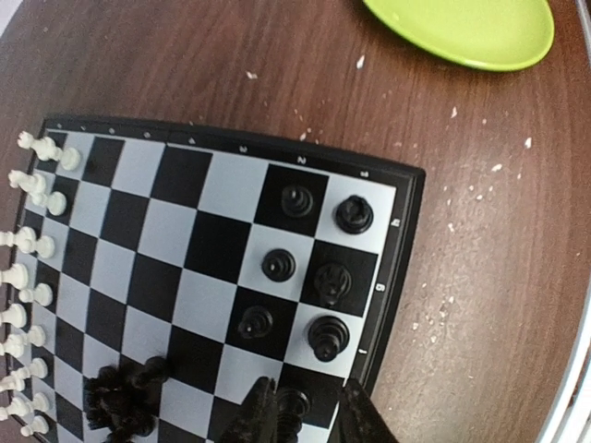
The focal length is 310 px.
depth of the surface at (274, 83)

7 inches

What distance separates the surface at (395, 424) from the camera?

6 inches

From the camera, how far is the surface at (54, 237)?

7 inches

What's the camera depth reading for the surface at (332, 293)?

5 inches

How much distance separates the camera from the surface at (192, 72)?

7 inches

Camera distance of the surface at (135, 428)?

5 inches

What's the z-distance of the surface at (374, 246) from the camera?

6 inches

